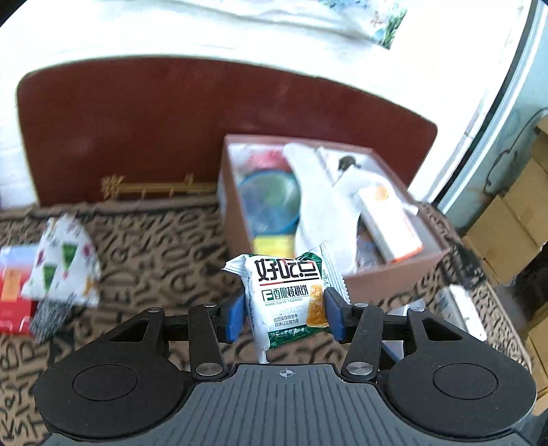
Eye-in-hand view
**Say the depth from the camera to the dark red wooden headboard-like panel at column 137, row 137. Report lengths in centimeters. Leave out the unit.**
32.5

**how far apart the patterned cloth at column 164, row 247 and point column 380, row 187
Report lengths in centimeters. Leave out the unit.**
32.6

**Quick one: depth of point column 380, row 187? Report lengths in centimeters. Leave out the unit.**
35.8

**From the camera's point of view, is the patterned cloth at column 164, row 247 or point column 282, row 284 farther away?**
patterned cloth at column 164, row 247

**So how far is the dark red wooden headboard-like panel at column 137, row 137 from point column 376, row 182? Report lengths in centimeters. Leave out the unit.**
38.5

